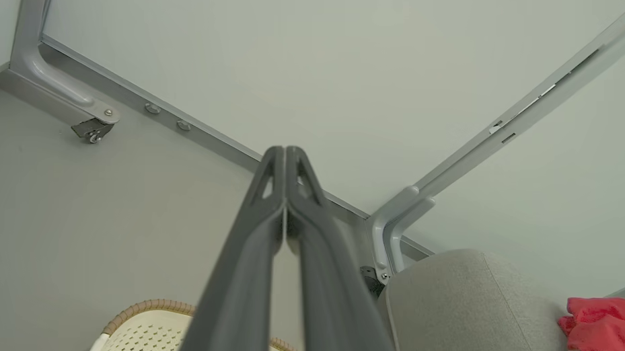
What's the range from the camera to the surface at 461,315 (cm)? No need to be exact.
59 centimeters
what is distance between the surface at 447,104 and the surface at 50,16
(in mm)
834 millimeters
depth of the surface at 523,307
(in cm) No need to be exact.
57 centimeters
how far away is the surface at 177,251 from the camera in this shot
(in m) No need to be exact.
0.59 meters
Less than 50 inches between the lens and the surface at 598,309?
Yep
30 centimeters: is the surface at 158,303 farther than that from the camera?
Yep
